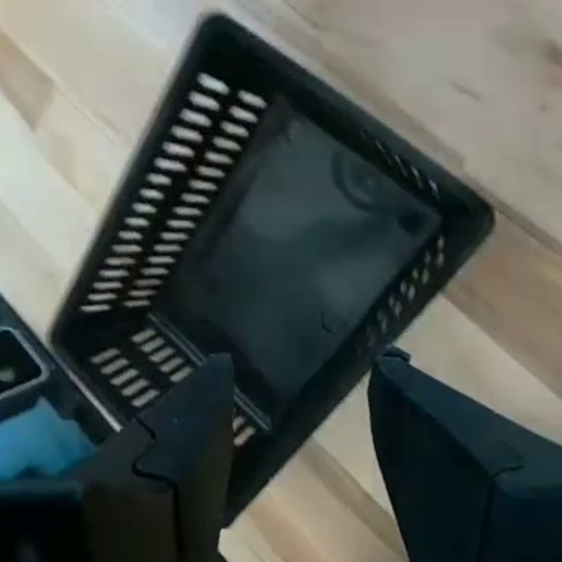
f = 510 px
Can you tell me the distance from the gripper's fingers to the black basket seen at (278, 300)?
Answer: 11.8 centimeters
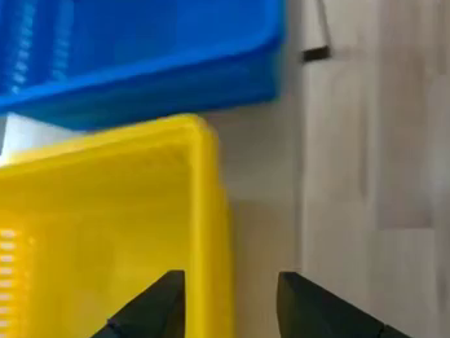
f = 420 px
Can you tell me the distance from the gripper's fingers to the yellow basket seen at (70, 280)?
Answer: 16.6 centimeters
